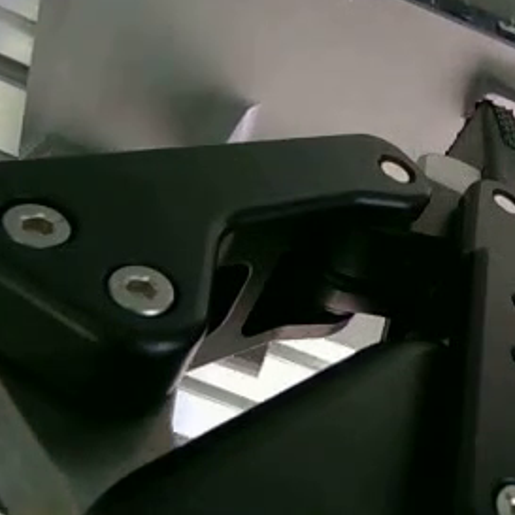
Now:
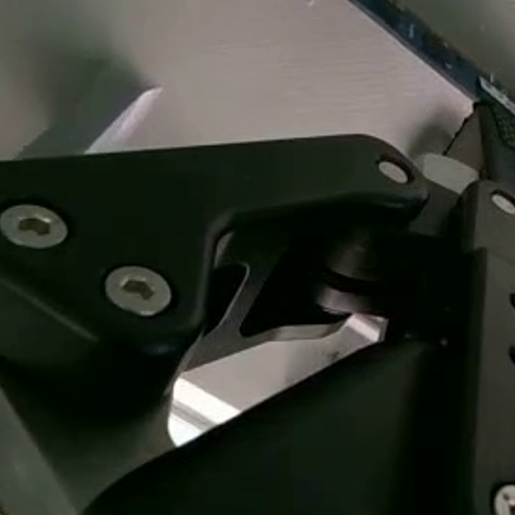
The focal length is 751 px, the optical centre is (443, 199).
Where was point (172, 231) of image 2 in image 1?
on the gripper
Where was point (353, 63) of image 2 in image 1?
[399, 40]
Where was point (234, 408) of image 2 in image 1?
hidden
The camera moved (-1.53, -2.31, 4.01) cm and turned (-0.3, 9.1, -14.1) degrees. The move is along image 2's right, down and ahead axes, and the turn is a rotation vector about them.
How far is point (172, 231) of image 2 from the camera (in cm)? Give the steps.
Same point in image 1: it moves with the camera, so can't triangulate
Estimated depth ≈ 8.5 cm
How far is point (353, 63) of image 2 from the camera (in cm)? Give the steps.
Same point in image 1: (399, 40)
Lens distortion: small
With the camera's turn undone = (399, 40) rotated by (0.3, -9.1, 14.1) degrees = (320, 12)
Shift in y = 12 − 63 = -51 px
Pixels from centre = 12 − 199 = -187 px
Depth = (focal length × move down − pixels from centre × move ahead) ÷ shift = (751 × (-2.31) − (-187) × 4.01) ÷ (-51) = (-1734.81 − (-749.87)) ÷ (-51) = -984.94 ÷ (-51) = 19.3 cm
